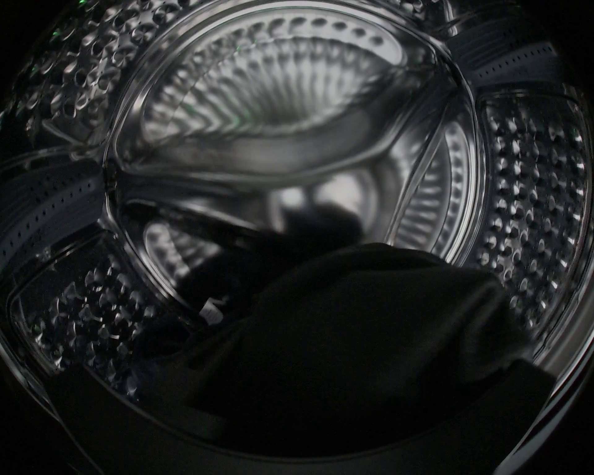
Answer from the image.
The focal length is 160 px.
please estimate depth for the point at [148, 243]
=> 13.9 centimeters
